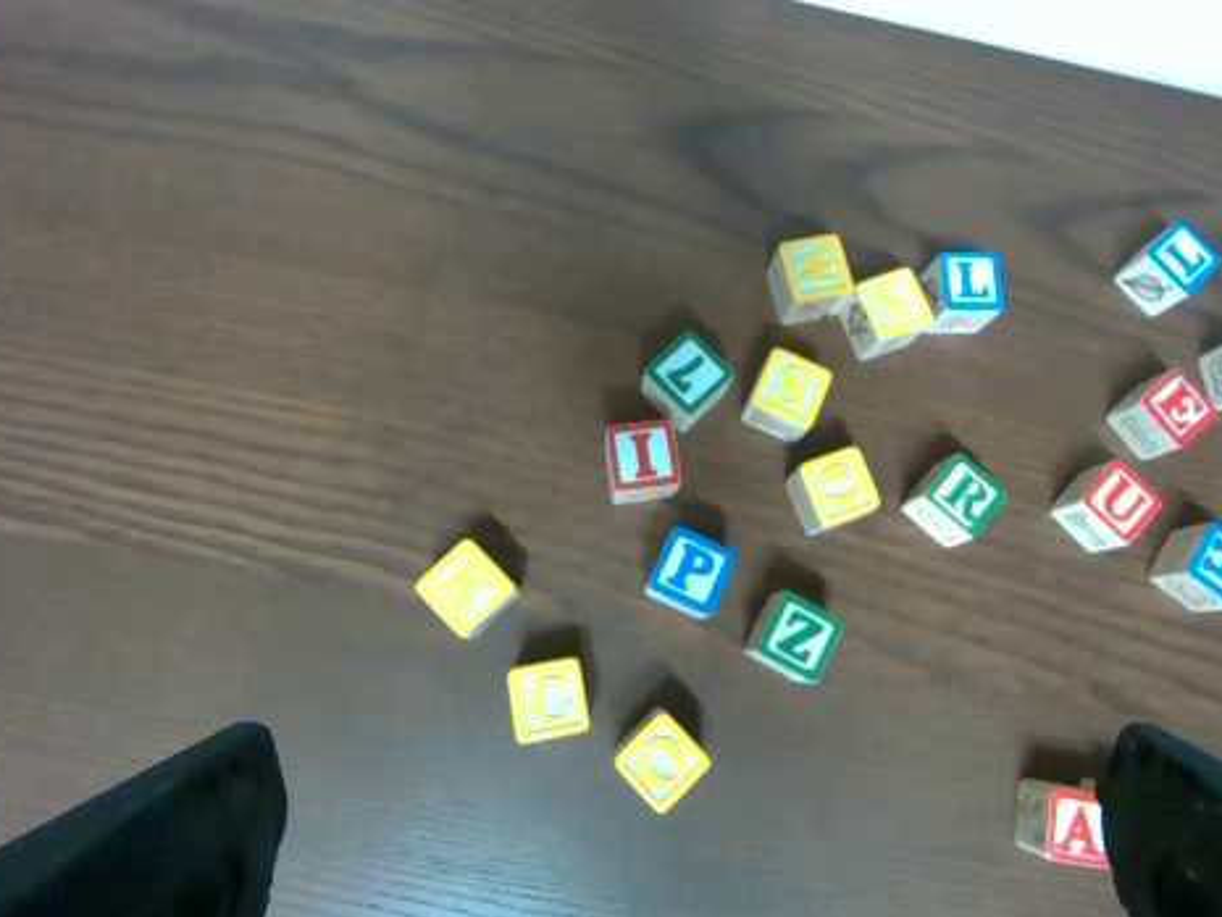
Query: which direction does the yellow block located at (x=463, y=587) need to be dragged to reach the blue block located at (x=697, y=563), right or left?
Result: Right.
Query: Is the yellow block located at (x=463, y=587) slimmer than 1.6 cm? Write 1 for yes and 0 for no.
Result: 0
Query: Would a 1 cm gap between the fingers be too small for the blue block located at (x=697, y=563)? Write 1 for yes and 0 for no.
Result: 1
